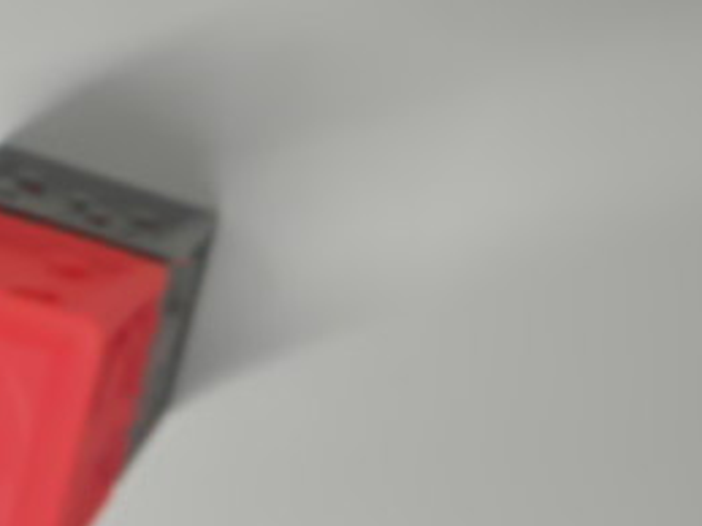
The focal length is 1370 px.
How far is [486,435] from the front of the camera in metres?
0.338

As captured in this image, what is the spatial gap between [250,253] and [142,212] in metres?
0.028

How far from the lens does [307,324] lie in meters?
0.337

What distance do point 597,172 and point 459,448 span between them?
76mm

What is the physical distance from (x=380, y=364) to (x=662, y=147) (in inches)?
3.36

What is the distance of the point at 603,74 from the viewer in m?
0.321

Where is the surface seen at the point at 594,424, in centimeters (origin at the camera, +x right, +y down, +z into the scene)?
(6.1, 4.0, 33.6)

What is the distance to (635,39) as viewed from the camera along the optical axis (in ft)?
1.046

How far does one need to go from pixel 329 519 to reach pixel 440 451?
0.111ft

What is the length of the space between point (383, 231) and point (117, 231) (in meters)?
0.066

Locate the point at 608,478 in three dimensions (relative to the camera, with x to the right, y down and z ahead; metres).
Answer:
(0.065, 0.054, 0.338)

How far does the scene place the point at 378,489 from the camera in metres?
0.343

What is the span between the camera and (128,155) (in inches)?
13.12

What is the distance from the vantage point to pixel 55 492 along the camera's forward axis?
23.8 centimetres

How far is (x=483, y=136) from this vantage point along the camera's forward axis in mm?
326

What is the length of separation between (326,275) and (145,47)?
0.219 feet

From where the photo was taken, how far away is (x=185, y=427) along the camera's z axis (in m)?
0.344

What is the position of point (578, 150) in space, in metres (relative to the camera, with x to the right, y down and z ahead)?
(0.054, -0.026, 0.324)
